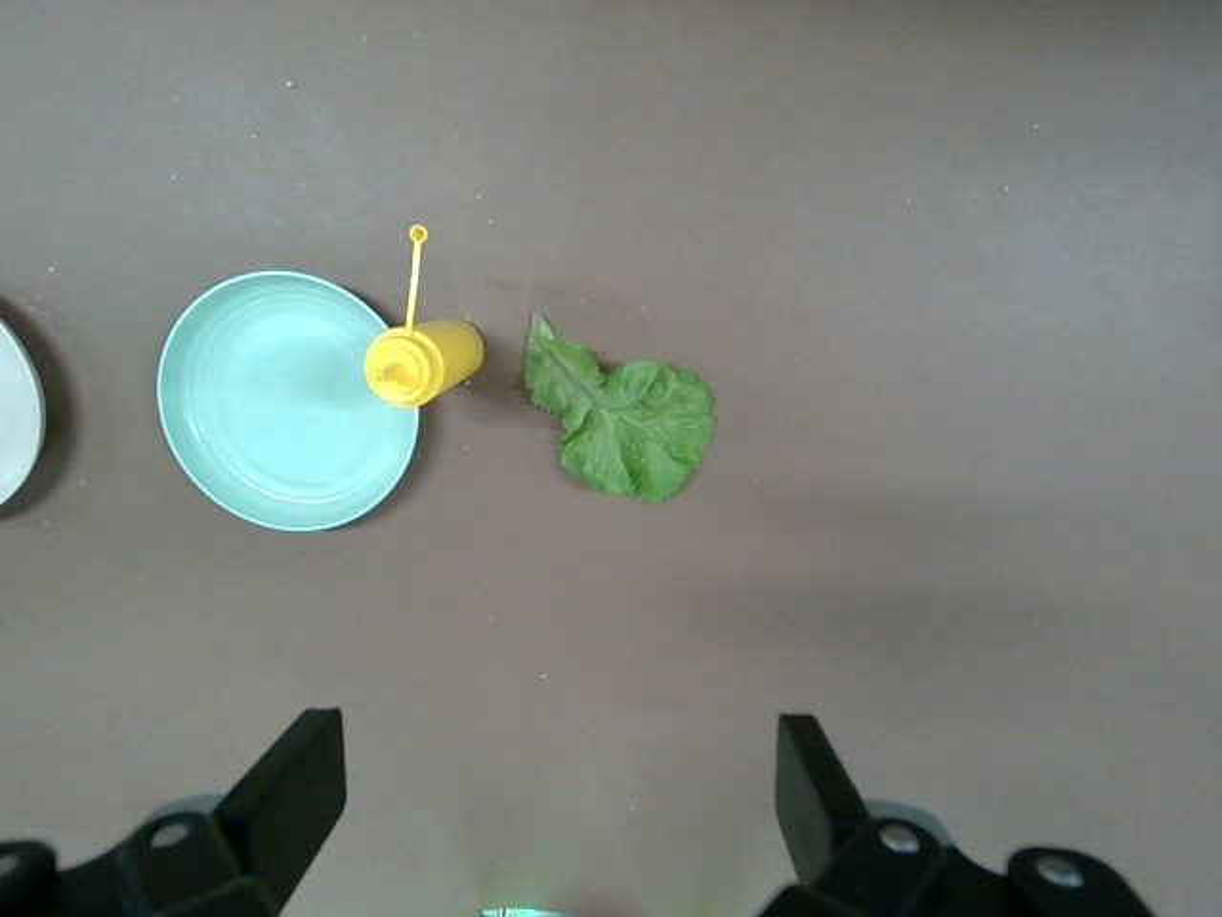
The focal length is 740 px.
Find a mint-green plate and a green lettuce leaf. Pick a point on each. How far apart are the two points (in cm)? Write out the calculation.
Mint-green plate: pixel (277, 428), depth ≈ 58.0 cm
Green lettuce leaf: pixel (638, 421), depth ≈ 57.5 cm
Difference across the image ≈ 28.4 cm
Depth difference = 58.0 - 57.5 = 0.5 cm
Total distance = √(difference across the image² + depth difference²) = √(28.4² + 0.5²) = 28.4 cm
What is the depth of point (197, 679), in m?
0.636
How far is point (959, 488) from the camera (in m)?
0.593
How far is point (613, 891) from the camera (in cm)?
68.3
